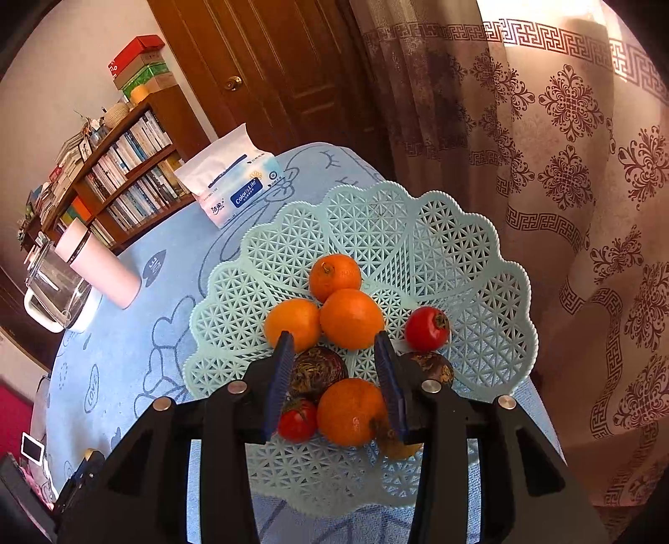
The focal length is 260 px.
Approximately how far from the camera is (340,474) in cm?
10.3

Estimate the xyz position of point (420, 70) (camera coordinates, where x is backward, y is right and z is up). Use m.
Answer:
(-0.509, 0.242, 0.556)

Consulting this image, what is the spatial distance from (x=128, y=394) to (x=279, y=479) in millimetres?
247

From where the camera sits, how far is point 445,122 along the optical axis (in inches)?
24.49

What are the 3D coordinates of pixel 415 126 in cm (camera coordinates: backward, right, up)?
(-67.4, 25.9, 46.0)

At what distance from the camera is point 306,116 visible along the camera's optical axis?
1016 mm

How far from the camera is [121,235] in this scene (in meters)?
1.216

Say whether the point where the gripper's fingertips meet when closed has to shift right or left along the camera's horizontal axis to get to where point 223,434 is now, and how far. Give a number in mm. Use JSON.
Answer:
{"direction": "left", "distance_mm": 30}

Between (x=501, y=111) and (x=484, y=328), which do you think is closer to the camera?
(x=484, y=328)

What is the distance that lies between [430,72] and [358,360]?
746 millimetres

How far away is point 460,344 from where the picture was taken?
142 millimetres

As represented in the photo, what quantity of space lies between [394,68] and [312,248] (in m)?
0.703

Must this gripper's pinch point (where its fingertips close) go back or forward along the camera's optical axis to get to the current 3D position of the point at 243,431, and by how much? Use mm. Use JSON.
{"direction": "back", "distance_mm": 67}

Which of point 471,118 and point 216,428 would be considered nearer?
point 216,428

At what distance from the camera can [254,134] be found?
106.1cm

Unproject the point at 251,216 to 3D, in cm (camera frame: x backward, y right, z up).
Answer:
(-32.2, -10.5, 7.5)

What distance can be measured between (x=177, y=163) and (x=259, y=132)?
414 mm

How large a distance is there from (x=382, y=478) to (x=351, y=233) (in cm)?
17.7

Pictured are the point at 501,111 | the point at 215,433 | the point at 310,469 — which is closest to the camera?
the point at 215,433

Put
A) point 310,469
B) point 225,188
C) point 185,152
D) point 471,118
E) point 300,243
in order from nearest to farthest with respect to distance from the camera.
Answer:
point 310,469 → point 300,243 → point 225,188 → point 471,118 → point 185,152

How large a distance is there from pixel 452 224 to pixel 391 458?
5.80 inches

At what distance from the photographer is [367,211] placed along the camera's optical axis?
0.202 meters

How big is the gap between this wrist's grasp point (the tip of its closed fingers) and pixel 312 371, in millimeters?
33

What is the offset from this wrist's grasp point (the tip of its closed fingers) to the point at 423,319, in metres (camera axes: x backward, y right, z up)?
(-0.016, 0.053, 0.010)

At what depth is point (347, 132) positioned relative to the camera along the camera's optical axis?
1.079 meters

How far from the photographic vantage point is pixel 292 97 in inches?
37.03

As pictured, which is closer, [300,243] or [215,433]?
[215,433]
